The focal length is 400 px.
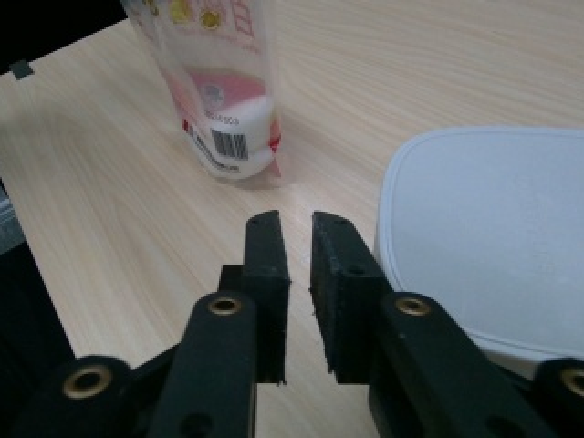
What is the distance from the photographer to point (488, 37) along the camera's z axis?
37.3cm

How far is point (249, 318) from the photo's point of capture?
0.220ft

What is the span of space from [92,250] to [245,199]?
11.1 centimetres

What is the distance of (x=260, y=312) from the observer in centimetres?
7.9

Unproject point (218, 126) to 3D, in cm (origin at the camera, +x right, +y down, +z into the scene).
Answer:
(-4.4, -5.5, 23.5)

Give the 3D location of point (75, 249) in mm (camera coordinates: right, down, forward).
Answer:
(-150, 21, 264)

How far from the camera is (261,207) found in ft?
0.890

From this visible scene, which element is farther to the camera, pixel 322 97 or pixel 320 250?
pixel 322 97

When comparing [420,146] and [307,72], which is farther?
[307,72]

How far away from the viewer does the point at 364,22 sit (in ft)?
1.371

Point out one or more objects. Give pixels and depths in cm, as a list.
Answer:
- pouch (229, 83): 21.3 cm

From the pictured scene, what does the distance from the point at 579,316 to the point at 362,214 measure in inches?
6.13

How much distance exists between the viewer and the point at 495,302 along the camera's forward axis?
0.112 metres

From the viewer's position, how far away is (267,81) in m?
0.221

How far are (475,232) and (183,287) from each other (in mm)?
169

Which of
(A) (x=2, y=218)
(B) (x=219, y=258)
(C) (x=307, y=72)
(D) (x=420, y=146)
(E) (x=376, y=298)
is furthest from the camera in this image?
(A) (x=2, y=218)

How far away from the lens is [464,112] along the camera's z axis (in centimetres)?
31.1

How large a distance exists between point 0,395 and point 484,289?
33.4cm
